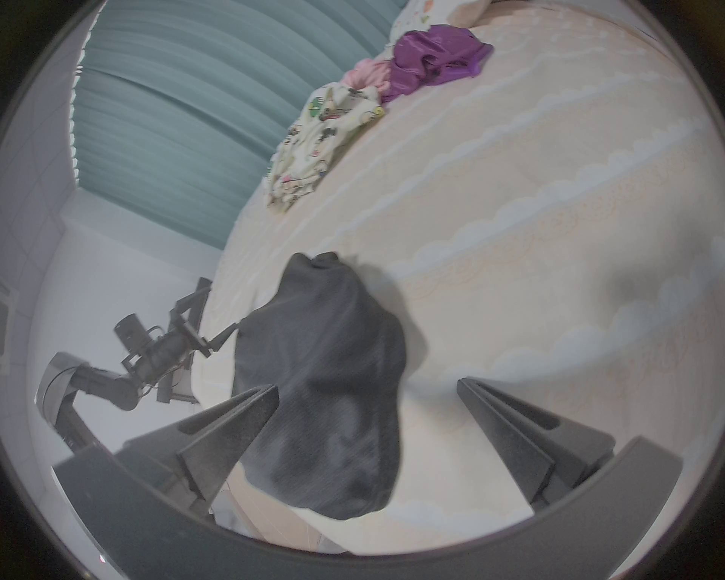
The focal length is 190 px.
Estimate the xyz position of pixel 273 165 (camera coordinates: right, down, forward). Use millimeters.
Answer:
(-202, -287, 376)

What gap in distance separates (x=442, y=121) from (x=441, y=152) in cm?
5.2

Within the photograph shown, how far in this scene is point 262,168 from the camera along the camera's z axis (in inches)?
56.09

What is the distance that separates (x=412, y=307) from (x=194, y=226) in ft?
9.445

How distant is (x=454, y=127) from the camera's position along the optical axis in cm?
13.5

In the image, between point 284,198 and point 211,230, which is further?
point 211,230

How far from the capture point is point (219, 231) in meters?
2.055

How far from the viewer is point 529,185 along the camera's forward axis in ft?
0.273

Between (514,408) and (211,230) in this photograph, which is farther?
(211,230)

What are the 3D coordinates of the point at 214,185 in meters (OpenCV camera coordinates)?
(-1.445, -1.027, 1.484)

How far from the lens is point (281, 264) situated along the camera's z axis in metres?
0.298

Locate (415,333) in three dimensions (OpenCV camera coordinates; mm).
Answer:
(32, 25, 112)

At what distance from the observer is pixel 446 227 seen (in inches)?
4.65

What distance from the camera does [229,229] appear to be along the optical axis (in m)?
2.063

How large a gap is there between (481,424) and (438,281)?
7.8 cm

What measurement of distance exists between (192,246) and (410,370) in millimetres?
3083

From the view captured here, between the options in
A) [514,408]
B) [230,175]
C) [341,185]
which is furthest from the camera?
[230,175]

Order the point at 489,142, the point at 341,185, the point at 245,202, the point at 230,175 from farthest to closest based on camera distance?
1. the point at 245,202
2. the point at 230,175
3. the point at 341,185
4. the point at 489,142

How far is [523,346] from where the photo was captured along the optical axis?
70mm

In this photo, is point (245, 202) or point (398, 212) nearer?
point (398, 212)

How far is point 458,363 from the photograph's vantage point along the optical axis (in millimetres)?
90

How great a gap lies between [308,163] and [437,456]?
14.43 inches

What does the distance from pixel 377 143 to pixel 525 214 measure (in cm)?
21.3
